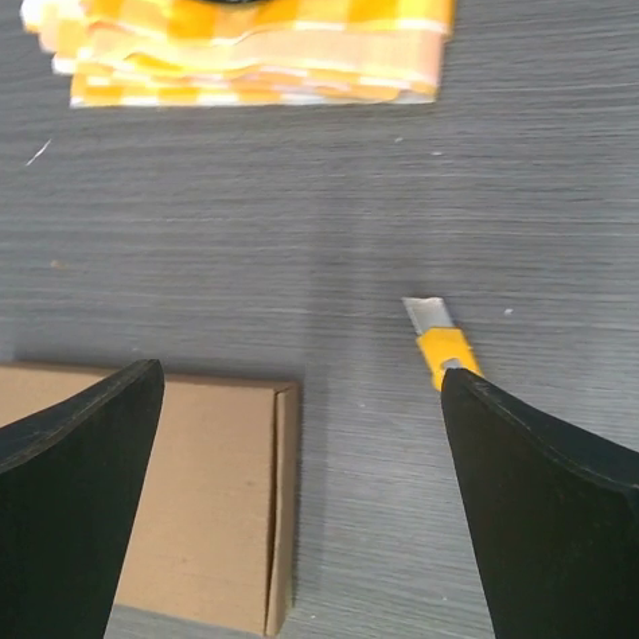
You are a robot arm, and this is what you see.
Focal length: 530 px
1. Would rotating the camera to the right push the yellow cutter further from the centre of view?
no
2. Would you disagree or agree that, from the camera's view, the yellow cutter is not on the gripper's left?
agree
